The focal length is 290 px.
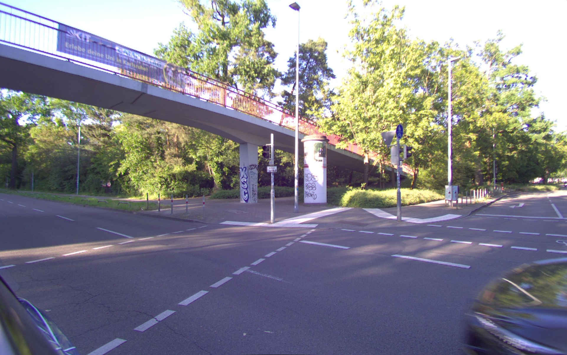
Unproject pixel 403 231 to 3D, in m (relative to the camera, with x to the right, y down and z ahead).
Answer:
(4.32, 1.86, 10.25)

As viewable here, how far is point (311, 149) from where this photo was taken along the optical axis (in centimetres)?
1717

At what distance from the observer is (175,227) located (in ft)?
36.5

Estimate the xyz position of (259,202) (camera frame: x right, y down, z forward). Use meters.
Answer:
(-1.35, 1.77, 20.49)

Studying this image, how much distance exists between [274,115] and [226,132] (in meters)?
3.39

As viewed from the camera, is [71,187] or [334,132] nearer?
[334,132]

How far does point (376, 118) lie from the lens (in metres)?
20.9

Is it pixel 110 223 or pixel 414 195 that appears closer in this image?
pixel 110 223

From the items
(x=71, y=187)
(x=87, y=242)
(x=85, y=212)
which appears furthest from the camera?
(x=71, y=187)

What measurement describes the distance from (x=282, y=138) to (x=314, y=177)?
14.9 ft

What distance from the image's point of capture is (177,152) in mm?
29146

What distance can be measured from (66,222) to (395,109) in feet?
56.1

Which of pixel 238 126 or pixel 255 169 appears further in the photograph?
pixel 255 169

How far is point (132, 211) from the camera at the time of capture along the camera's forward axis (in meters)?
16.2

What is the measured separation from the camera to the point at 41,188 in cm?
5396

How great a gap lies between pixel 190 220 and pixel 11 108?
66128mm

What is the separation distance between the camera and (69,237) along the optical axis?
8.25 m

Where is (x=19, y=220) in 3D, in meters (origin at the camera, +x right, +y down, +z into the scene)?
(-11.22, 1.83, 12.70)

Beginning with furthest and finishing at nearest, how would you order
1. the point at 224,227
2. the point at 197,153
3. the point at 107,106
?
the point at 197,153 → the point at 107,106 → the point at 224,227

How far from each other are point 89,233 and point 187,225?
3347mm

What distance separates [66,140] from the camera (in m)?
47.6

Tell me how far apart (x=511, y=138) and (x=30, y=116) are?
86472 millimetres

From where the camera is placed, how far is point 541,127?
37922 mm
